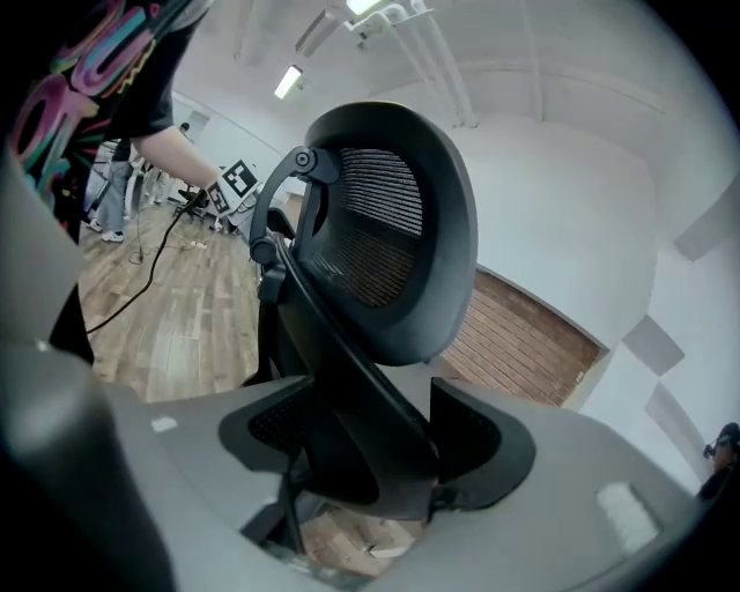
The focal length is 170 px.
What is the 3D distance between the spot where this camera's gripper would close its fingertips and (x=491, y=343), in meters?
1.124

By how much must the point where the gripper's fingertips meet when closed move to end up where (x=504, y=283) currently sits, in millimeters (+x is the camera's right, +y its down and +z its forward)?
(841, -116, 833)

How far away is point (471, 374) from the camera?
0.951 metres

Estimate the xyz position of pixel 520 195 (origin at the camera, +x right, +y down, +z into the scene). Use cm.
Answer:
(97.8, -64.2, 84.5)

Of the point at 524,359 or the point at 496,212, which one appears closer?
the point at 524,359

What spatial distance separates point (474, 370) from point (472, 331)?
24.8 centimetres

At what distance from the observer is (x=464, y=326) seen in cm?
104.7

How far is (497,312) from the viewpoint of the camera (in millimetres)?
935

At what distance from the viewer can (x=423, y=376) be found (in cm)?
78.7

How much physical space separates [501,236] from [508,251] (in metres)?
0.110

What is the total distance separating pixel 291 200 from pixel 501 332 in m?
4.377

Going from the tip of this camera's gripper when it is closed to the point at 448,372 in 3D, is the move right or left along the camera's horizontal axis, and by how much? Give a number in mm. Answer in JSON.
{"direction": "right", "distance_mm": 458}

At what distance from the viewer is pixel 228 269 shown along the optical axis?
70.91 inches

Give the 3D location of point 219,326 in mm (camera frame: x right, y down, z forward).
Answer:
(-1167, 251, 1076)

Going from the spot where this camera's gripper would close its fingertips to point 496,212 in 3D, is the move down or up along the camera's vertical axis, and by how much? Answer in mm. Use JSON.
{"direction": "up", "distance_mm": 589}

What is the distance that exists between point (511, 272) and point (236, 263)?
3.001m

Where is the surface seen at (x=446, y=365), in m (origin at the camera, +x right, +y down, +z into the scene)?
(0.473, 0.454, 1.003)

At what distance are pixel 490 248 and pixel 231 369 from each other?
179.1 cm

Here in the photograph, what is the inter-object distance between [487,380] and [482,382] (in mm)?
29

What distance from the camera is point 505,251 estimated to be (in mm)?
877

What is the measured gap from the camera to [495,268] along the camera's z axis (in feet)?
2.962

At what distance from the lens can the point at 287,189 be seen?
362.9cm

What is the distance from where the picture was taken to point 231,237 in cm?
275.5
